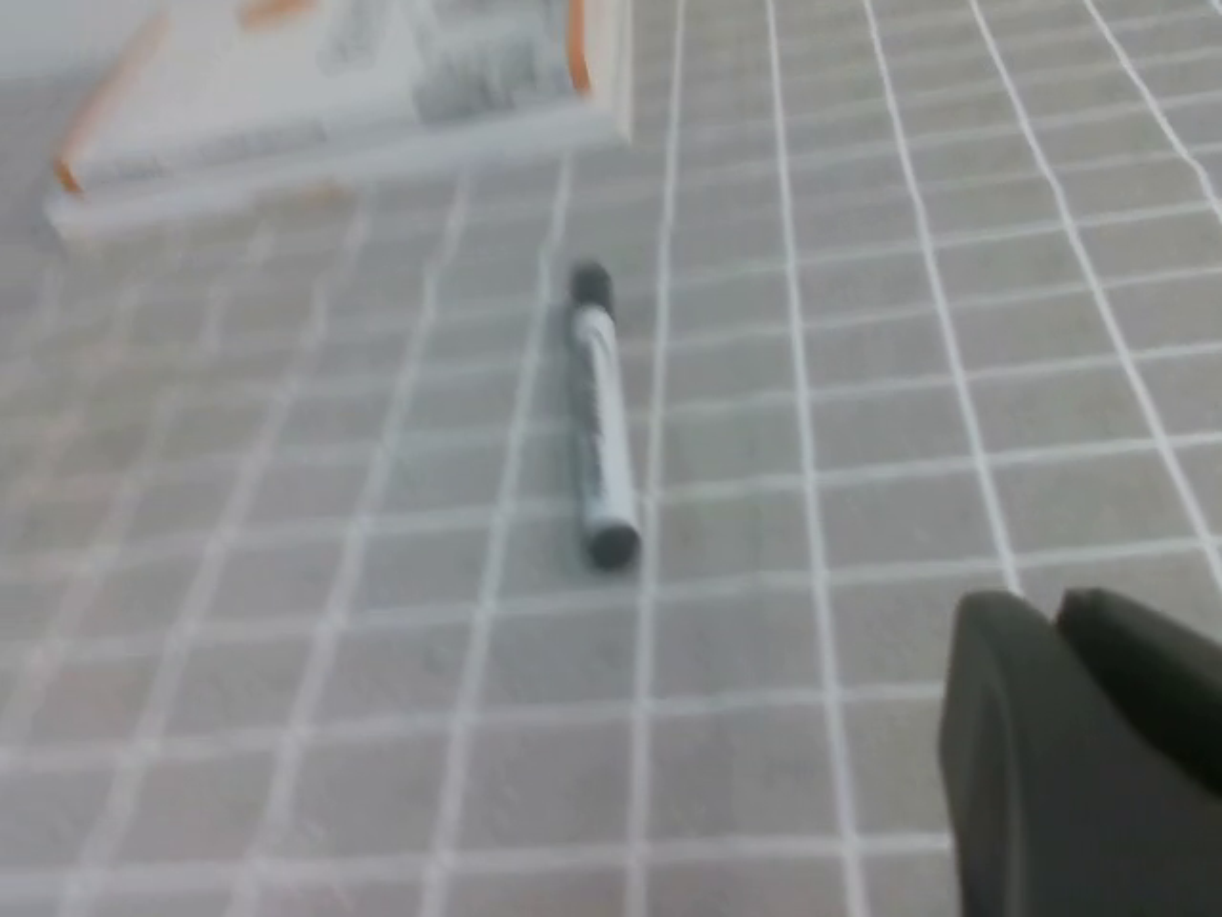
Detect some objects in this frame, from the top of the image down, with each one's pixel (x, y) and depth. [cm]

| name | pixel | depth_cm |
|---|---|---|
| white book | [214, 106] | 59.2 |
| white marker pen | [604, 461] | 34.7 |

